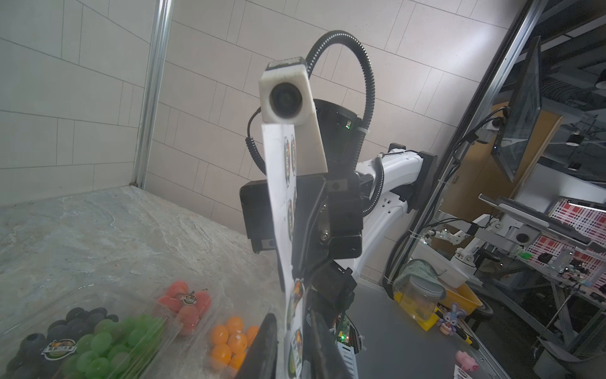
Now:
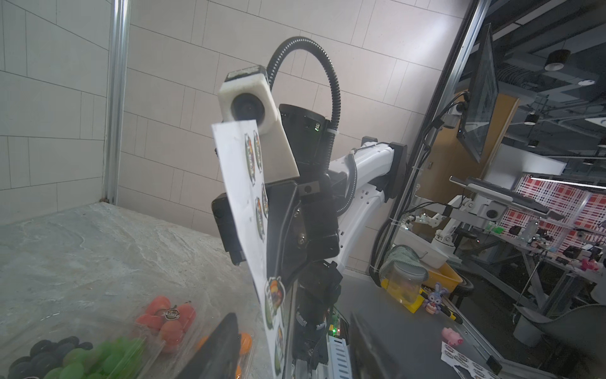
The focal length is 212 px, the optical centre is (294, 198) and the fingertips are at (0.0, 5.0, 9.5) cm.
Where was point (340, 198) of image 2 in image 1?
[365, 199]
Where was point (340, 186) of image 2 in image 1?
[366, 187]
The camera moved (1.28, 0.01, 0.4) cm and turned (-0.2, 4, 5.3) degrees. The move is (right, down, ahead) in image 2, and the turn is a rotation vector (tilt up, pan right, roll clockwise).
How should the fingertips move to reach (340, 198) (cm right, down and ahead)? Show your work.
Match in image 1: (365, 199)
Lens distortion: small
With the camera's turn undone = (365, 199) rotated by (0.2, -4, -5.3) degrees = (349, 192)
Shift in x = 349 - 340 = 9 px, too small to triangulate
Depth ~ 30.3 cm
Right of the camera = (x - centre x) * depth / focal length = (340 - 294) * 30.3 / 212 = 6.6 cm
Down from the camera = (y - centre y) * depth / focal length = (198 - 198) * 30.3 / 212 = 0.0 cm
From the fingertips = (right, down, depth) - fingertips = (6.6, 0.0, 30.3) - (0.0, 5.0, 9.5) = (6.6, -5.0, 20.8) cm
Between the fingers? no
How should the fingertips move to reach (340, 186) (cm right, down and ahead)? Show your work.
Match in image 1: (366, 187)
Lens distortion: small
With the camera's turn undone = (366, 187) rotated by (0.2, -4, -5.3) degrees = (349, 181)
Shift in x = 349 - 340 = 9 px, too small to triangulate
Depth ~ 30.4 cm
Right of the camera = (x - centre x) * depth / focal length = (340 - 294) * 30.4 / 212 = 6.6 cm
Down from the camera = (y - centre y) * depth / focal length = (186 - 198) * 30.4 / 212 = -1.7 cm
From the fingertips = (right, down, depth) - fingertips = (6.6, -1.7, 30.4) - (0.0, 5.0, 9.5) = (6.6, -6.7, 20.9) cm
Between the fingers? no
